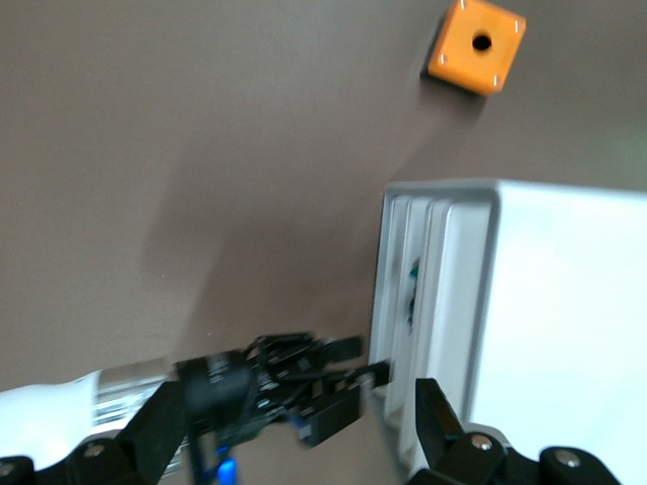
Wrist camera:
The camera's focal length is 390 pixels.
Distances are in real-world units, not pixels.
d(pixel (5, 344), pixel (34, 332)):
0.040 metres.
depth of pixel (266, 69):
0.455 metres.
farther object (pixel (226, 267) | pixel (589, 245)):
Pixel (226, 267).
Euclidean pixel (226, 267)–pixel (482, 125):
0.366 metres.
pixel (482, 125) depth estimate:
0.484 metres.
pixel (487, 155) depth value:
0.492 metres.
